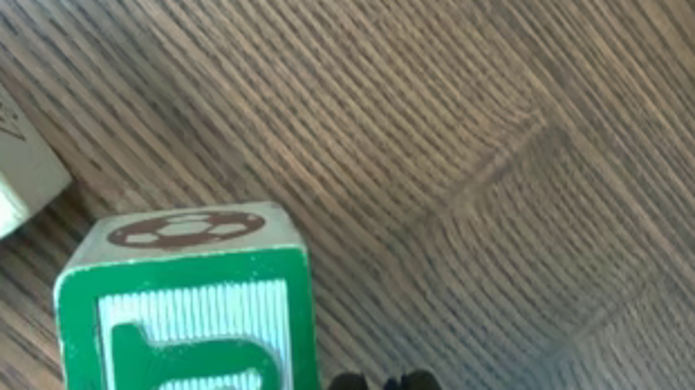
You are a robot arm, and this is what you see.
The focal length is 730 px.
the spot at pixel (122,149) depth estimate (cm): 11.4
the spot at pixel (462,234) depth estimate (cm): 12.6
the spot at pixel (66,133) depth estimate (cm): 11.2
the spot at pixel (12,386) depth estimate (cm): 11.7
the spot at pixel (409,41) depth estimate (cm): 11.9
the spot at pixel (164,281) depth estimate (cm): 8.8
